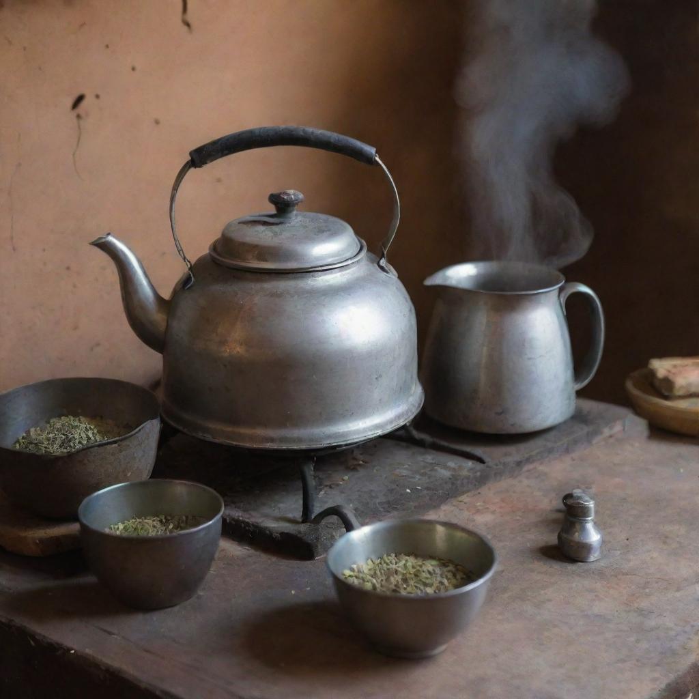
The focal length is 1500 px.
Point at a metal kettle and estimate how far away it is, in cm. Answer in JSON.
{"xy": [279, 319], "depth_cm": 110.4}
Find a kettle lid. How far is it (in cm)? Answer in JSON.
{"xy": [286, 239], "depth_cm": 112.8}
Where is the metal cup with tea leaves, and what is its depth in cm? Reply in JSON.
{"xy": [411, 582], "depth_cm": 101.2}
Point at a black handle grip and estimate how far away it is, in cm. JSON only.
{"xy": [282, 139], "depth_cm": 115.1}
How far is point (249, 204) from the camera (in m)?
1.432
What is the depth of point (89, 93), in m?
1.262
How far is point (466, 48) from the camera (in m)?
1.579
